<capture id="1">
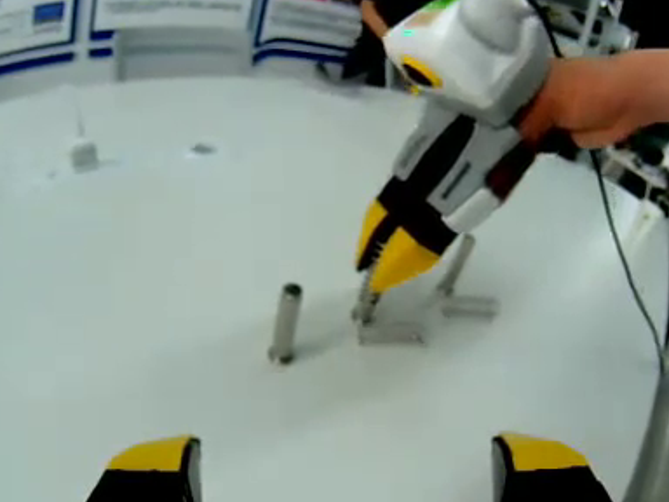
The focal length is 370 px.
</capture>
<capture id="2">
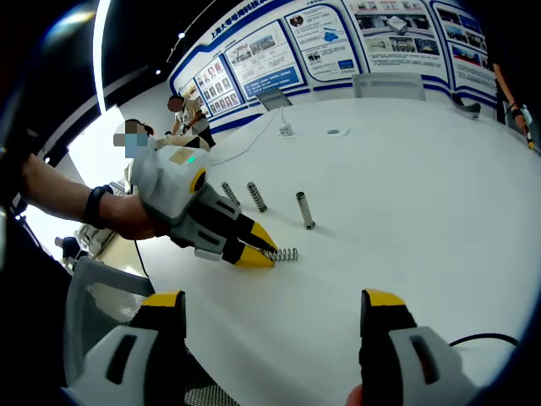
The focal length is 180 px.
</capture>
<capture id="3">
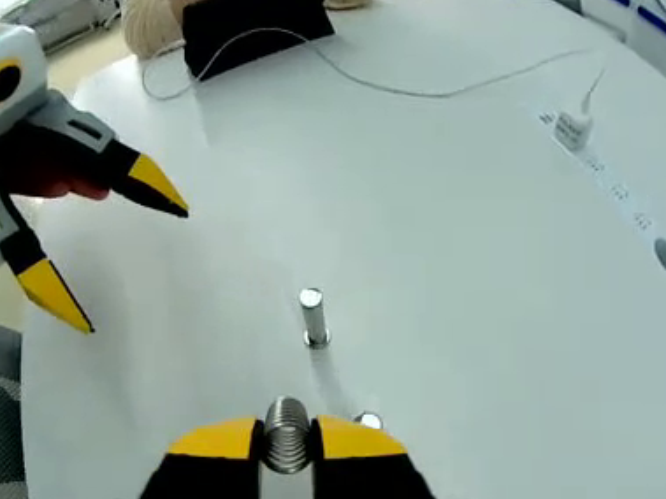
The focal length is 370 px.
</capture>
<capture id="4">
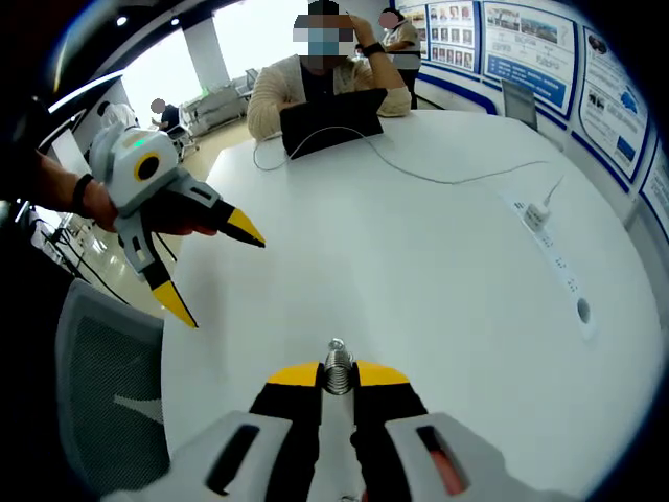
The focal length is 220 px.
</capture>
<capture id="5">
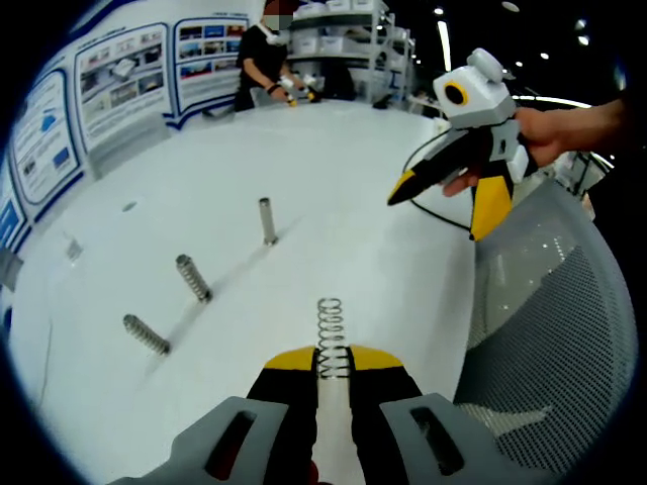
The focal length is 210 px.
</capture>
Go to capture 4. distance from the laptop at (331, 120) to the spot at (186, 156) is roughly 3672 millimeters
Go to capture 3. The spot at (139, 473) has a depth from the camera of 179 millimeters.
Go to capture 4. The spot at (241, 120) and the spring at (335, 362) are 4356 millimeters apart.
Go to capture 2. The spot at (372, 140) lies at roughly 368 millimeters from the camera.
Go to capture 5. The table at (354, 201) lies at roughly 316 millimeters from the camera.
